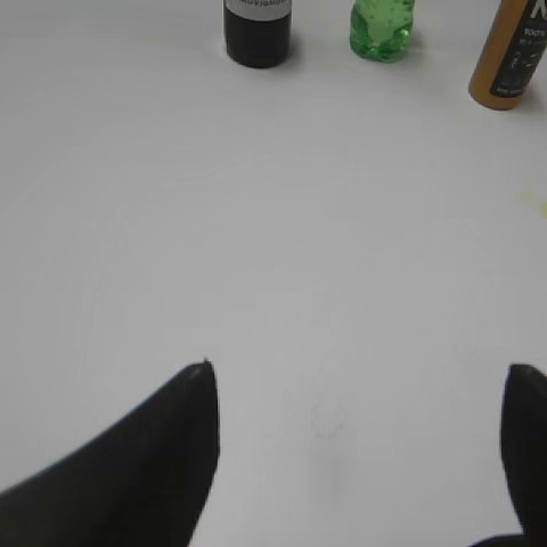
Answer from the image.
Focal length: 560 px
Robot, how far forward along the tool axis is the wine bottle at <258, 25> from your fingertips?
around 40.6 centimeters

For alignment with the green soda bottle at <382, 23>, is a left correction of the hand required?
no

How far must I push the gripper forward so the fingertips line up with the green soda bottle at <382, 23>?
around 43.5 centimeters

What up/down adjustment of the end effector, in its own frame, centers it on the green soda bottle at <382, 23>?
9.2 centimeters up

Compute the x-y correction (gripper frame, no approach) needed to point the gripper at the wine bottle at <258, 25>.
8.2 centimeters to the left, 8.9 centimeters up

